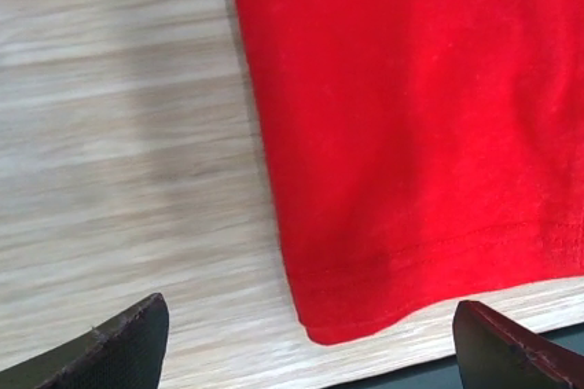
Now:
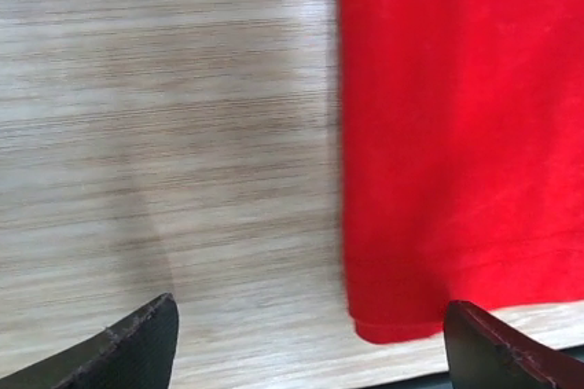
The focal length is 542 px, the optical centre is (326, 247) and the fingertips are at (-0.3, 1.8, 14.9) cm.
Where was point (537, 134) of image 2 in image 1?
[443, 146]
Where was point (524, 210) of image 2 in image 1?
[442, 213]
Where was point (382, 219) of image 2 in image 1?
[314, 234]
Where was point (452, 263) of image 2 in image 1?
[384, 267]
